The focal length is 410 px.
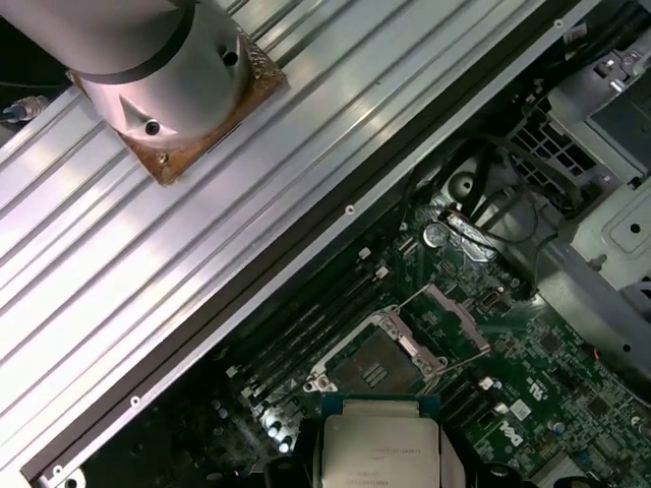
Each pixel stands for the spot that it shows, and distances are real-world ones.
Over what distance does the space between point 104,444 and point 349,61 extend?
1.182 ft

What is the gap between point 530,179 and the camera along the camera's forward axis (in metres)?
0.337

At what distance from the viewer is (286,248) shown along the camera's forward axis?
193 millimetres

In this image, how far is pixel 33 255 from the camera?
387 mm

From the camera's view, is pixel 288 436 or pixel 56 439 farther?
pixel 288 436

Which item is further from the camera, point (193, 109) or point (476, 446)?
point (193, 109)

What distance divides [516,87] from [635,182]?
108 mm

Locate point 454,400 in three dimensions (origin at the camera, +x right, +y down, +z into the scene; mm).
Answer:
(100, 119, 315)

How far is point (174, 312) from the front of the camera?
37.3cm

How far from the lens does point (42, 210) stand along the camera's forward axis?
392 millimetres

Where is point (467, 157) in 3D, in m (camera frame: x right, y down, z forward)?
(0.125, -0.081, 0.358)

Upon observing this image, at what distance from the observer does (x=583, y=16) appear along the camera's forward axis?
0.646ft

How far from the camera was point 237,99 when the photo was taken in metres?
0.372

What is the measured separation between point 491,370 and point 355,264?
5.37 inches

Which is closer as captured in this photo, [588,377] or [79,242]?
[588,377]

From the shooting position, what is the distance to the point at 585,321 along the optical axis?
0.330 m

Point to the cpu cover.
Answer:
(455, 310)

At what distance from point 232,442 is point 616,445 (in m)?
0.298
